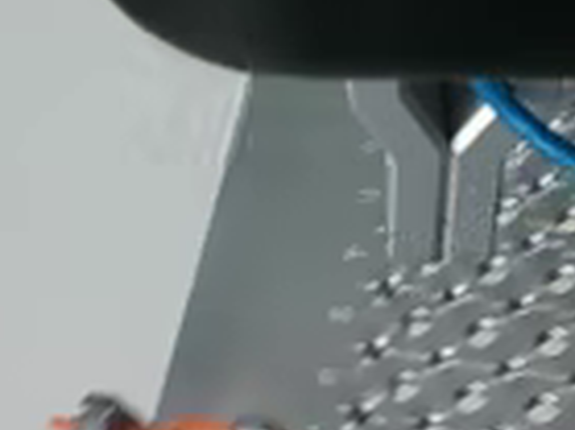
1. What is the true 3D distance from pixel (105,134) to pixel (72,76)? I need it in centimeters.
The distance is about 2.9 cm.
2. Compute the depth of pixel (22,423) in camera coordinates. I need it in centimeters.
Around 39.5 cm.
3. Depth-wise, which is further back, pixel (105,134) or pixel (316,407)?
That's pixel (105,134).
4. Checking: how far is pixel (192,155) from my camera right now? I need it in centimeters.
The camera is 42.2 cm from pixel (192,155).
